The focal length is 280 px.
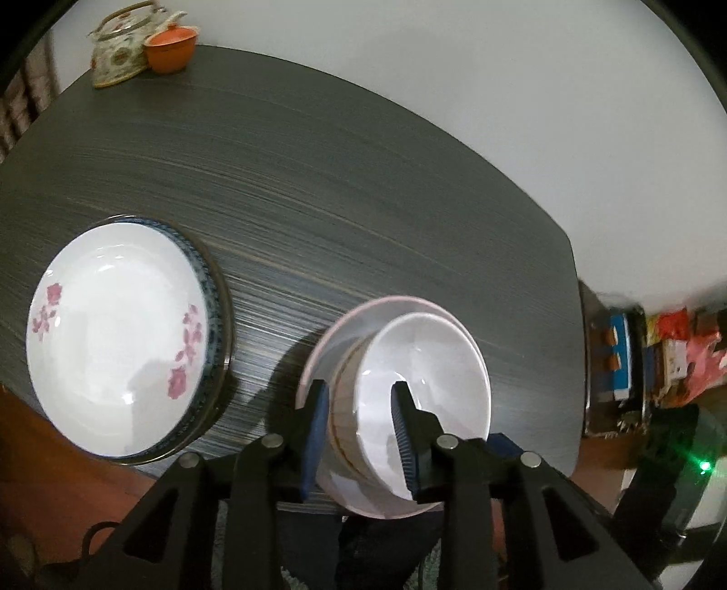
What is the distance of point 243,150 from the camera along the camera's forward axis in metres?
0.21

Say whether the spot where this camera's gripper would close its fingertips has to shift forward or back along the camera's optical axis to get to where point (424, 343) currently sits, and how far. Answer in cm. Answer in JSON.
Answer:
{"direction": "forward", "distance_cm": 3.0}

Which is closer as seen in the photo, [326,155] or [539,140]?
[326,155]

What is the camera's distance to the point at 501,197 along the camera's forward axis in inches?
16.27

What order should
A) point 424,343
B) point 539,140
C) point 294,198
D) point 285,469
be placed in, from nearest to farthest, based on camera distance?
point 285,469
point 424,343
point 294,198
point 539,140

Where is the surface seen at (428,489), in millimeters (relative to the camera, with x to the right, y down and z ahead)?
(17, 46, 61)

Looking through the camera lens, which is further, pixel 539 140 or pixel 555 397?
pixel 539 140

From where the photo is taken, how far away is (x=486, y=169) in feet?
1.40

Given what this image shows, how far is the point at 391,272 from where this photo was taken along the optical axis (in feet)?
0.80

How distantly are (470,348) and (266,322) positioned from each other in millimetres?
132

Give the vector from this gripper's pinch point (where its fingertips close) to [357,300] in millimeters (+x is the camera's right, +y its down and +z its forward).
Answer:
(-3, -45, 89)

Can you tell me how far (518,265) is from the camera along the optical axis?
0.36 metres

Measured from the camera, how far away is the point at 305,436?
78mm

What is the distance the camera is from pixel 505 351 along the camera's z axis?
28.5 centimetres

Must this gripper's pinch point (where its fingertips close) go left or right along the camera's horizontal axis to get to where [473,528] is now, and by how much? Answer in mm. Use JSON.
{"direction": "right", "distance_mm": 23}

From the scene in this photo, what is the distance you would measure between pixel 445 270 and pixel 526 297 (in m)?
0.16

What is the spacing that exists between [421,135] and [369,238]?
0.820ft

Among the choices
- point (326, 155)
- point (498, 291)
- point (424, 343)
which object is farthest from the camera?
point (498, 291)

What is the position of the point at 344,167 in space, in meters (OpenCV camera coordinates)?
(-0.018, -0.151, 0.262)

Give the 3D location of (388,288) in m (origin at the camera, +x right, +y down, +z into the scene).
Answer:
(0.023, -0.021, 0.237)

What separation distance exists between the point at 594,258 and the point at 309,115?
0.82 metres

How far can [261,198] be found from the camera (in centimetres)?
20.8

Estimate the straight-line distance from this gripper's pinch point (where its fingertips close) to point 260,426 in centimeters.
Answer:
7.9

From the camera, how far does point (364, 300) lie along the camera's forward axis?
0.22 m

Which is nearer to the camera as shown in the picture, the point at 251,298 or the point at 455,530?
the point at 455,530

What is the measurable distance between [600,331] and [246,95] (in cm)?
117.5

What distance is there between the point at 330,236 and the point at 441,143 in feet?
1.00
